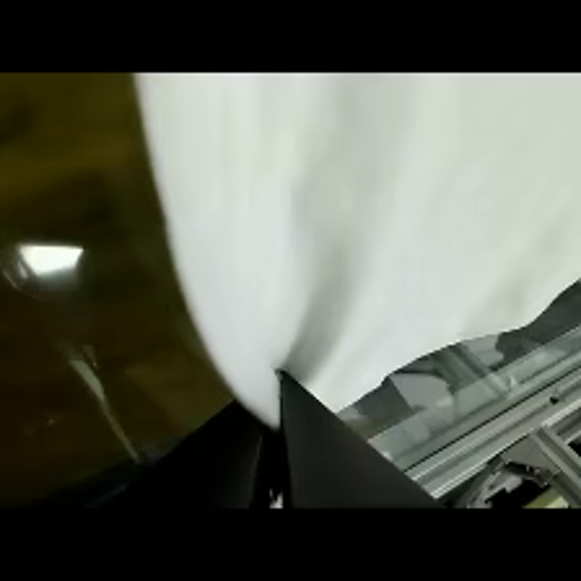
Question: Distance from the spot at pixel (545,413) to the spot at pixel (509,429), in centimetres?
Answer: They're about 3.0 cm apart.

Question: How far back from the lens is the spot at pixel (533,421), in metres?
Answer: Depth: 0.425 m.

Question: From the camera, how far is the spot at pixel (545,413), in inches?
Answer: 16.9 in from the camera.

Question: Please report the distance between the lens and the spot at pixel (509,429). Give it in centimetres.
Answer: Roughly 42.0 cm from the viewpoint.

